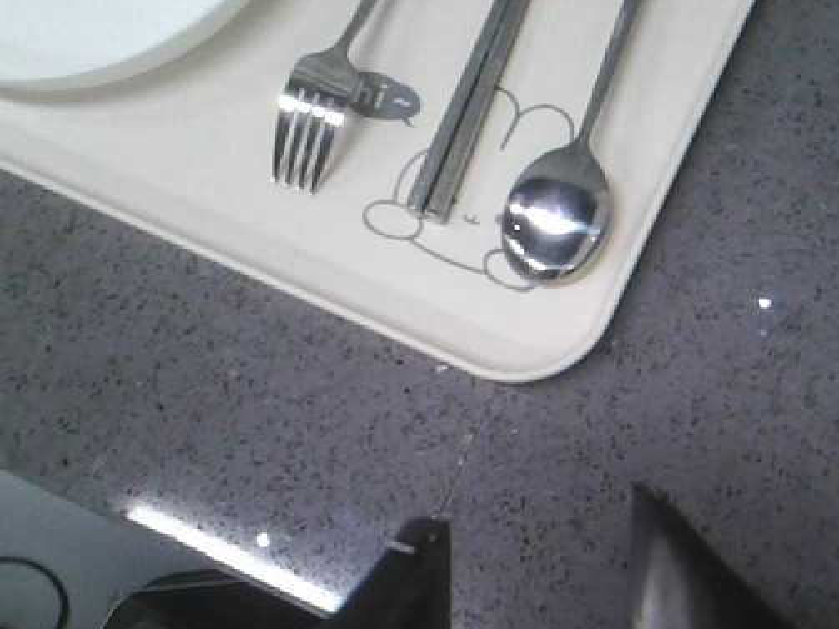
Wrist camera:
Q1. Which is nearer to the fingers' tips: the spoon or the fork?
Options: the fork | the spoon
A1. the spoon

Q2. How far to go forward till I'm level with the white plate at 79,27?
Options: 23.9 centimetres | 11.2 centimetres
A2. 23.9 centimetres

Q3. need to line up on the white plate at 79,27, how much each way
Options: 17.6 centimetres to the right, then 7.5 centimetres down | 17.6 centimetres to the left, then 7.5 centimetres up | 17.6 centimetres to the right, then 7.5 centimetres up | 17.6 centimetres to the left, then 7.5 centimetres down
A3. 17.6 centimetres to the left, then 7.5 centimetres up

